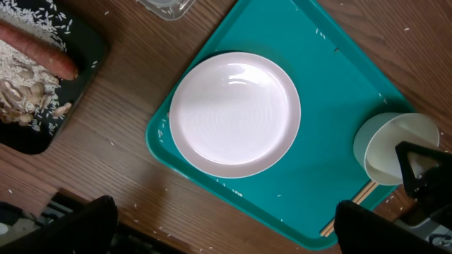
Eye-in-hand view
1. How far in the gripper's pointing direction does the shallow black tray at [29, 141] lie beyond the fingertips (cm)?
20.1 centimetres
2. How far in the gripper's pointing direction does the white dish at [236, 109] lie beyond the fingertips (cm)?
24.3 centimetres
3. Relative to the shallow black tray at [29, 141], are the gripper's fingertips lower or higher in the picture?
lower
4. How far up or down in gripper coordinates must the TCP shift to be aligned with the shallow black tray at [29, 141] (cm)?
8.2 centimetres down
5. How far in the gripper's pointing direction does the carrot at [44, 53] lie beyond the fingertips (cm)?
19.8 centimetres
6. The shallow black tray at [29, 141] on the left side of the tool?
yep
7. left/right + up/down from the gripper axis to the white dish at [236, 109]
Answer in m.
0.013 metres right, then 0.052 metres down
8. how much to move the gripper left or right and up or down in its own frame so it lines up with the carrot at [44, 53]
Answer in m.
0.207 metres left, then 0.034 metres up
